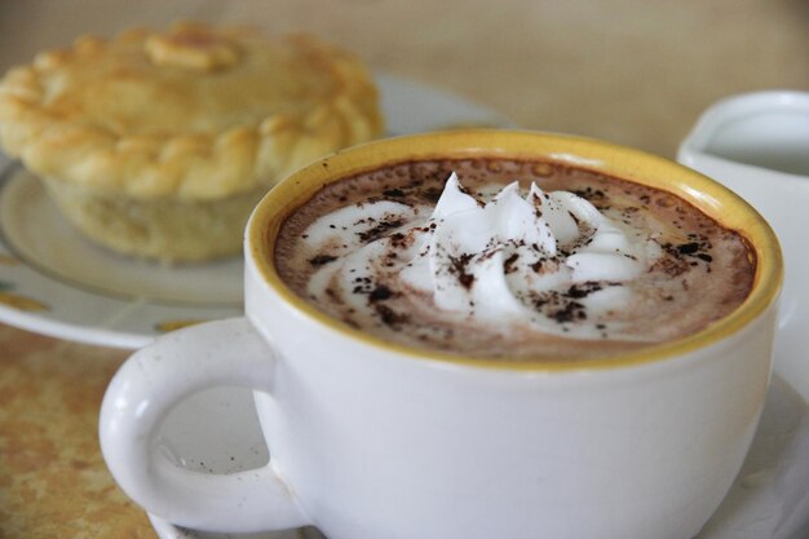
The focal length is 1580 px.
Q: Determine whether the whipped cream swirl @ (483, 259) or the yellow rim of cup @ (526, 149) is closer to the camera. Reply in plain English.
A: The whipped cream swirl.
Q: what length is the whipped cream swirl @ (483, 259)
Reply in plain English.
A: Best guess, 6.4 cm.
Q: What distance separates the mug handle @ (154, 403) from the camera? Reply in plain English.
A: Looks like 27.2 cm.
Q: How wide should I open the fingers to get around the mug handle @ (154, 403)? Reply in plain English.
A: 3.1 cm wide.
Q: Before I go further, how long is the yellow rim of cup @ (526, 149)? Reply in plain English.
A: My estimate is 10.6 cm.
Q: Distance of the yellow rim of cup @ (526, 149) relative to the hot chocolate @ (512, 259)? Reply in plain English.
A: I'd say 5.5 cm.
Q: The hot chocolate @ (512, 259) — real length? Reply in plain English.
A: Best guess, 9.0 cm.
